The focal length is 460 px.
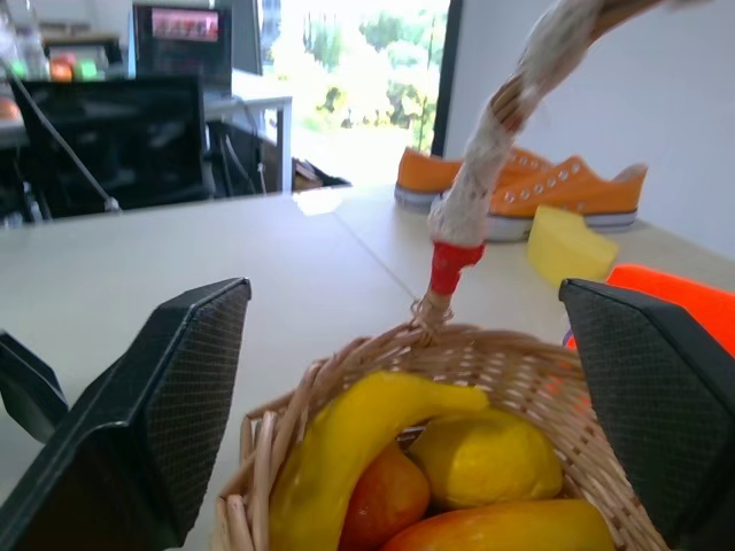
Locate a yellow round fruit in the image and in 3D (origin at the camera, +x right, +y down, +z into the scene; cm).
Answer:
(489,457), at (6.0, 8.6, 21.3)

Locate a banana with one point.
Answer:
[368,429]

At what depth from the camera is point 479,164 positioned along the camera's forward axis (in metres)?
0.165

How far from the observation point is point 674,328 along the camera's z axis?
6.9 centimetres

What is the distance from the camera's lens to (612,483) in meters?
0.215

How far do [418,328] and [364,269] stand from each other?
0.267 metres

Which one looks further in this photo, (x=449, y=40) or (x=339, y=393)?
(x=449, y=40)

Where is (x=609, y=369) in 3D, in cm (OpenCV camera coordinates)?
(4.6, 1.7, 8.3)

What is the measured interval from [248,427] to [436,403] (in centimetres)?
9.1

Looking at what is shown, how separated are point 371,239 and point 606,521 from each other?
391 mm

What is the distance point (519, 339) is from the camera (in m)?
0.231

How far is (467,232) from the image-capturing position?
18.5 centimetres

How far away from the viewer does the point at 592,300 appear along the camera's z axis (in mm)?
90

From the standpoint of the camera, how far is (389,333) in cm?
21.8

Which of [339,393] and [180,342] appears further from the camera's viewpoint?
[339,393]

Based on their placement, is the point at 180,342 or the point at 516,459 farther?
the point at 516,459

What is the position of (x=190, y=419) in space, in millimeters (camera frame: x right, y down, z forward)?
(-26, 22, 68)

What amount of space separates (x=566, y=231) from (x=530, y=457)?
315 mm

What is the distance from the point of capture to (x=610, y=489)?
21.5 cm
